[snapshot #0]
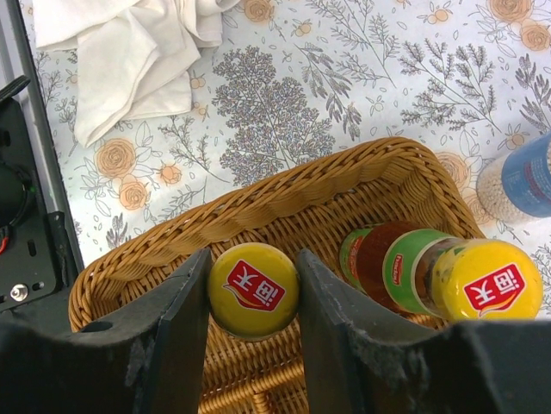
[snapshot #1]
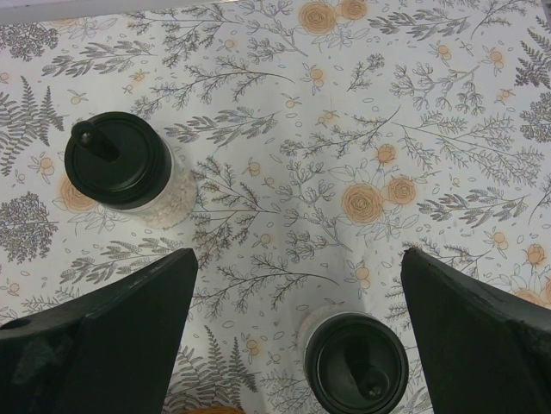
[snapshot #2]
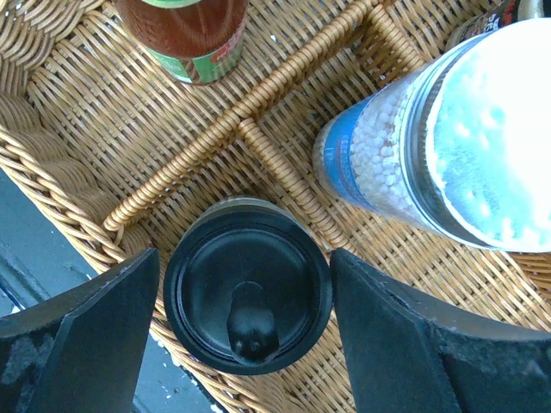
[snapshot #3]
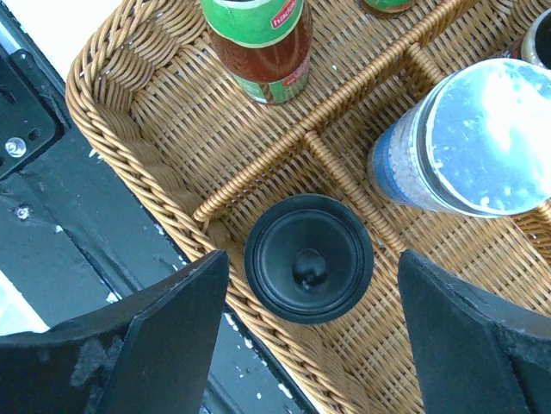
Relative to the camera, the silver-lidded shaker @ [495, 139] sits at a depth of 12 centimeters.
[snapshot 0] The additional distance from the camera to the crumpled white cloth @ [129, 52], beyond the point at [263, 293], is 19 centimeters.
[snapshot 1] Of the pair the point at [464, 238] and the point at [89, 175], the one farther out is the point at [464, 238].
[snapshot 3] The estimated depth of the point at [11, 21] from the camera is 31 centimeters.
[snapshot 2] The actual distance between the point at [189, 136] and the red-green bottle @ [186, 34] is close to 11 centimeters.
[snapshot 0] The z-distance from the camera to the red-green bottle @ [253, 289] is 12 centimeters.
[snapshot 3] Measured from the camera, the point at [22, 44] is 31 centimeters away.
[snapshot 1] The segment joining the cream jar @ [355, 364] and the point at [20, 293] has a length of 30 centimeters.
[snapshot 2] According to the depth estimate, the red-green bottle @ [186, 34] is 13 centimeters from the camera.
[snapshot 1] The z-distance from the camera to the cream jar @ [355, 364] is 22 centimeters.
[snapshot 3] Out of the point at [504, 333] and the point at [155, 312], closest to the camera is the point at [504, 333].
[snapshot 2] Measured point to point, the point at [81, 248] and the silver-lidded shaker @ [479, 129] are 17 centimeters apart.
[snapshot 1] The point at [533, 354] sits 6 centimeters from the camera.
